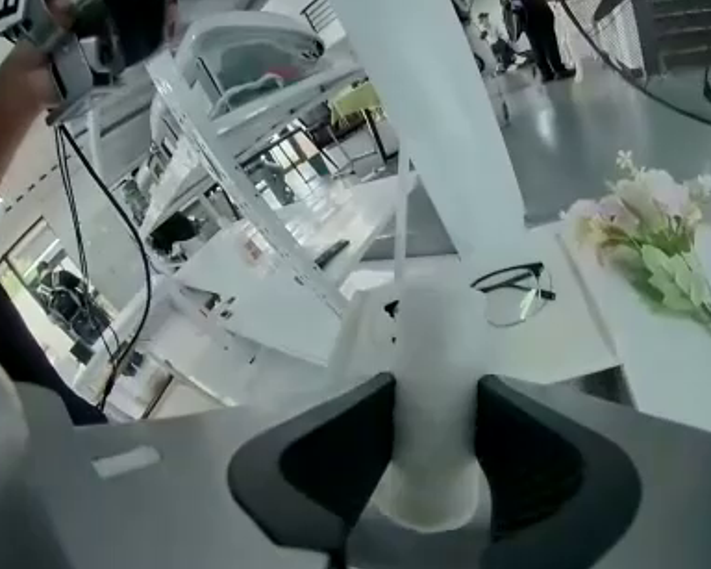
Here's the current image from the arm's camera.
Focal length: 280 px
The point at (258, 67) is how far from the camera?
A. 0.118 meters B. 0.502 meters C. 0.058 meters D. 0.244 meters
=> B
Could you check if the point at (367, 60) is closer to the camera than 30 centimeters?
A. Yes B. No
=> B
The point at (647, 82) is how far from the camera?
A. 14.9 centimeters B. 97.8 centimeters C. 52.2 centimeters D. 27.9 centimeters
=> B
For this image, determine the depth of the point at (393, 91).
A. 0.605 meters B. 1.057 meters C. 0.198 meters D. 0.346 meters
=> A
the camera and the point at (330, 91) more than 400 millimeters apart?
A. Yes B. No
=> A
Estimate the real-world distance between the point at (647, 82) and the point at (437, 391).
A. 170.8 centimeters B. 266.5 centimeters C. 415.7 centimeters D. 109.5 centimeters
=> B
